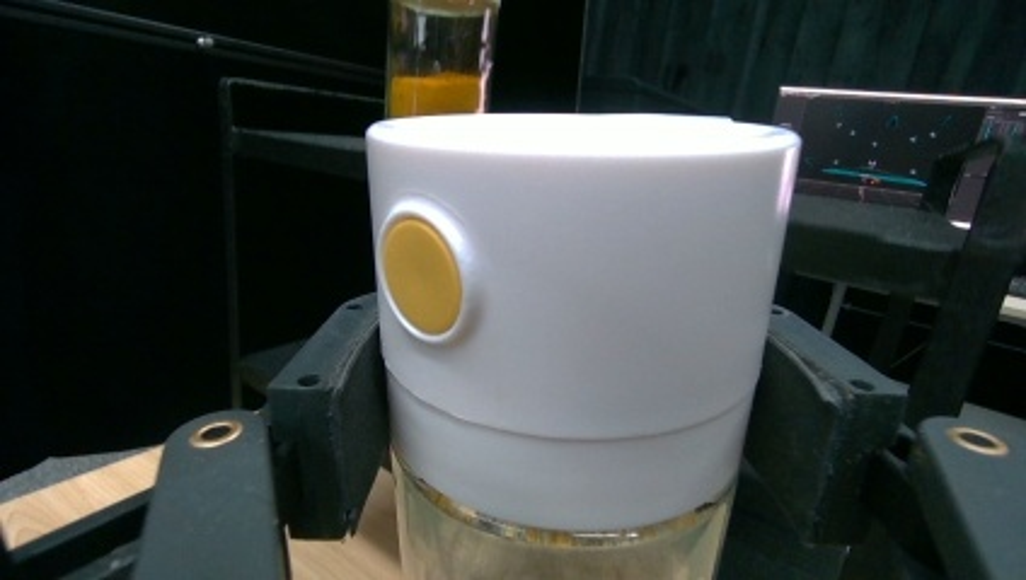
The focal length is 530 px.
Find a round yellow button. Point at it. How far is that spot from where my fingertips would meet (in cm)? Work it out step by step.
Where the fingertips would meet: pixel (553, 320), depth ≈ 11.2 cm
Round yellow button: pixel (417, 259), depth ≈ 6.3 cm
Ahead = object depth - fingertip depth = 6.3 - 11.2 = -4.9 cm
Right of the fingertips ≈ -2.0 cm
Down from the fingertips ≈ -1.0 cm
Straight-line distance = √(ahead² + right² + down²) = √((-4.9)² + (-2.0)² + (-1.0)²) = 5.4 cm
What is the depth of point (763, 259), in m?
0.07
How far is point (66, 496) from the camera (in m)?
0.37
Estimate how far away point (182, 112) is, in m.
0.94
